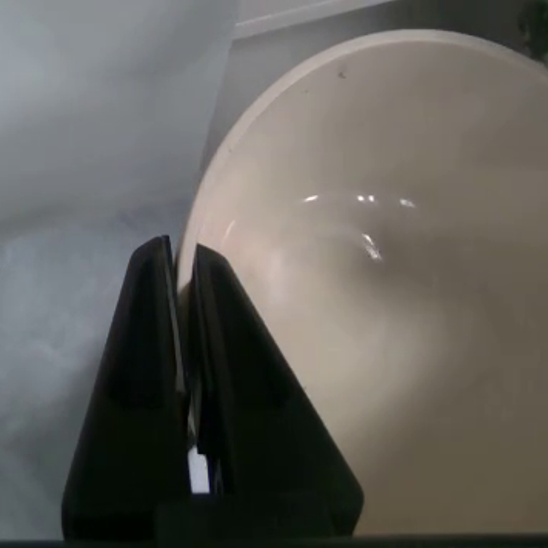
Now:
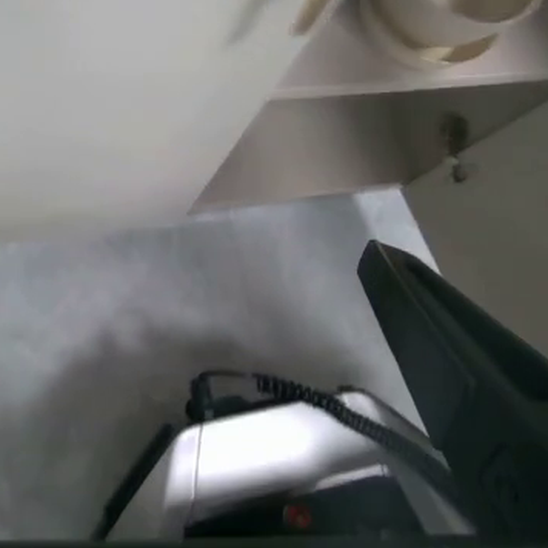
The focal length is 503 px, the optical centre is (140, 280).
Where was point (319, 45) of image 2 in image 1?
out of view
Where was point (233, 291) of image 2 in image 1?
hidden
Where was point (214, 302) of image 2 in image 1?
hidden
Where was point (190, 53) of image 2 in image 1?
out of view
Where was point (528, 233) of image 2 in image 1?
out of view
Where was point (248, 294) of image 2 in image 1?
hidden
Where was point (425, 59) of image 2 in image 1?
out of view
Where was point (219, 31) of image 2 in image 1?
out of view
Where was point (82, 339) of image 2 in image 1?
[104, 330]
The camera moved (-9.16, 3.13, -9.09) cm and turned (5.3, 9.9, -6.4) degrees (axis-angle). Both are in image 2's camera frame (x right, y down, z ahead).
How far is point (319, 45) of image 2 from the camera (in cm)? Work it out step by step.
In image 1: out of view, so can't triangulate
Depth by eye ≈ 45.6 cm
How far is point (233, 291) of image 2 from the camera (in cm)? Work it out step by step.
In image 1: hidden, so can't triangulate
Depth by eye ≈ 82.4 cm
